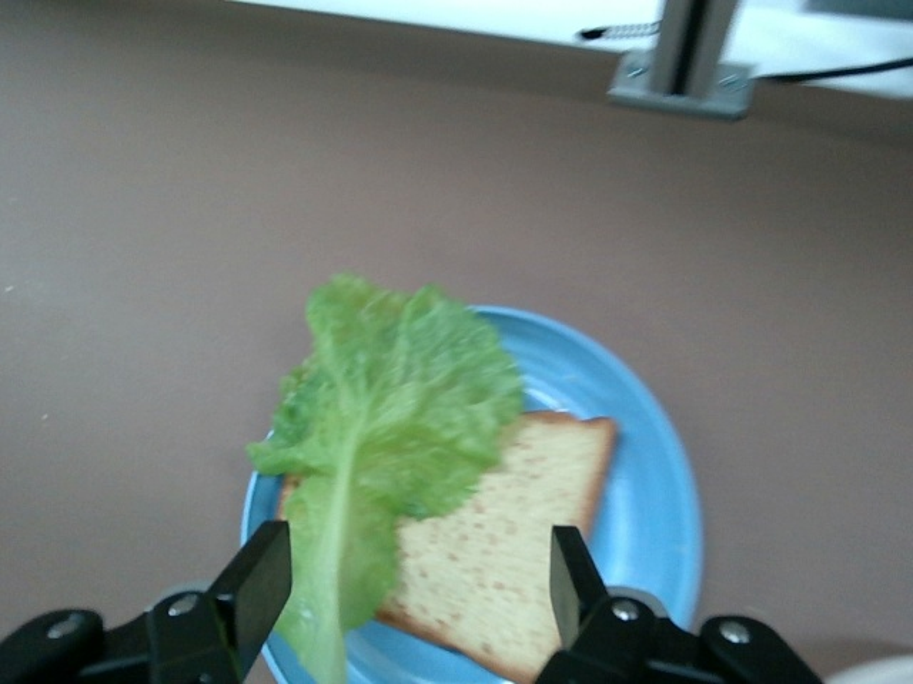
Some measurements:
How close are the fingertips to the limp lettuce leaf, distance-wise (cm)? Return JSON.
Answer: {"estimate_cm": 8.2}
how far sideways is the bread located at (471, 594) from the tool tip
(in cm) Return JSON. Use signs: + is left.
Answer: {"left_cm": -1.6}
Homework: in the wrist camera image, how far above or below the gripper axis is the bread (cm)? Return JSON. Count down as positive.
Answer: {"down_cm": 5.2}
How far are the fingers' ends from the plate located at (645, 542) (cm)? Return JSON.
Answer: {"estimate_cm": 11.7}
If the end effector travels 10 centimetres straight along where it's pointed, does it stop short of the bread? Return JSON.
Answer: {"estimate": false}
